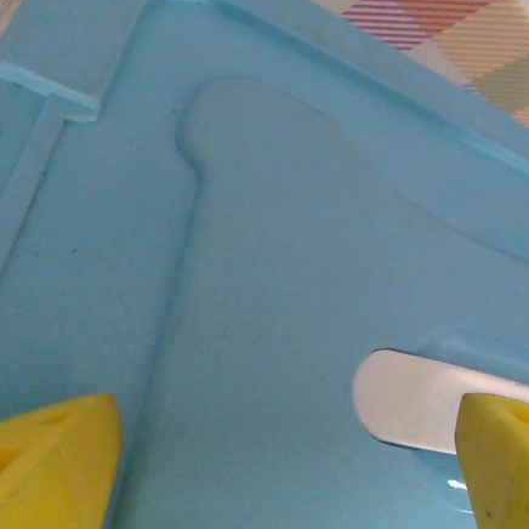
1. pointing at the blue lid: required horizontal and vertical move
left 1.0 inches, up 0.9 inches
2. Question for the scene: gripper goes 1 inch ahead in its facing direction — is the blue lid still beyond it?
yes
